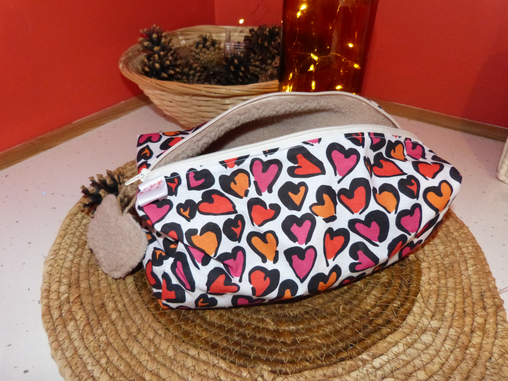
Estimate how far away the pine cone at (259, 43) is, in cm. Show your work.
Opposite edges: (264, 24), (264, 63)
True span ≈ 5.6 cm
Apparent span = 63 - 24 = 39 px
Focal length ≈ 370 px
Distance = focal length · true span / apparent span = 370 · 5.6 / 39 = 53.1 cm
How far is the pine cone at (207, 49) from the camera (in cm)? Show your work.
Opposite edges: (208, 34), (207, 67)
True span ≈ 4.7 cm
Apparent span = √((208 - 207)² + (67 - 34)²) = 33 px
Distance = focal length · true span / apparent span = 370 · 4.7 / 33 = 52.7 cm
